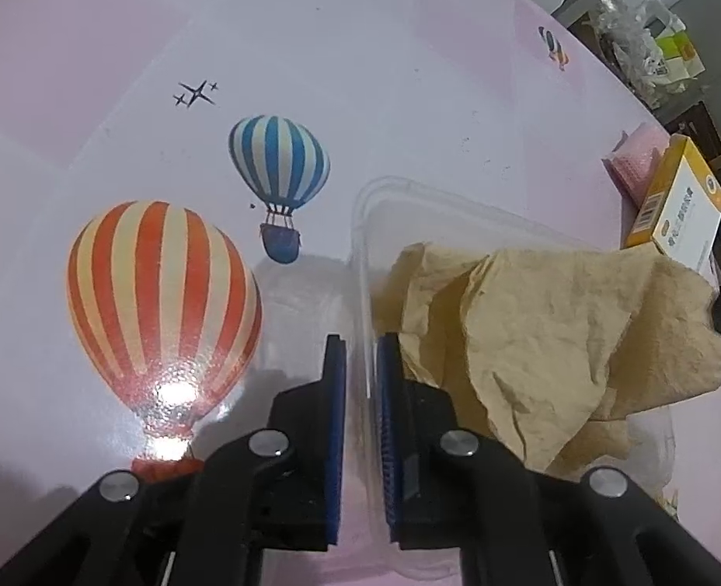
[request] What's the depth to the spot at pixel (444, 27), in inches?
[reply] around 11.3 in
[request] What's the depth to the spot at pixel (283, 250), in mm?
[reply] around 162 mm
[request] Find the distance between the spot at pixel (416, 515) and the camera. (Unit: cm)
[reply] around 7.0 cm
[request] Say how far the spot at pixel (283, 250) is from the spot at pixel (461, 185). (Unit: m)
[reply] around 0.109 m
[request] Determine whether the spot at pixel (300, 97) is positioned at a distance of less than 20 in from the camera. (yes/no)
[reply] yes
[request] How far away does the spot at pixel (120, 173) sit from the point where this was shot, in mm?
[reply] around 137 mm
